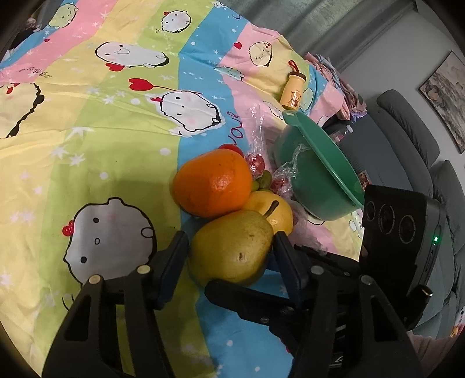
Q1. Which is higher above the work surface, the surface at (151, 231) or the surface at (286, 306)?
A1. surface at (286, 306)

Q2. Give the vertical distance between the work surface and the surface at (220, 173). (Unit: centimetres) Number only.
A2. 4.9

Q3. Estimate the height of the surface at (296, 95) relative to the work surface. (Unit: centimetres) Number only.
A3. 6.6

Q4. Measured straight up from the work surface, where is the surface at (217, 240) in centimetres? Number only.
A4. 4.4

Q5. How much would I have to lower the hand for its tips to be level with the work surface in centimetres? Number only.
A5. 2.9

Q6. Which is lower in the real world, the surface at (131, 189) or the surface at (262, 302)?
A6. surface at (131, 189)

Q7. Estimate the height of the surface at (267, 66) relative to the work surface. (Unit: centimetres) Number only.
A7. 8.0

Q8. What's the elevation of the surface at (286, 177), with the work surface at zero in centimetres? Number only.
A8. 2.7

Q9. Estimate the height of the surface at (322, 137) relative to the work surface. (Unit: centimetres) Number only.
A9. 6.8

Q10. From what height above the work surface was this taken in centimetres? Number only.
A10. 13.5

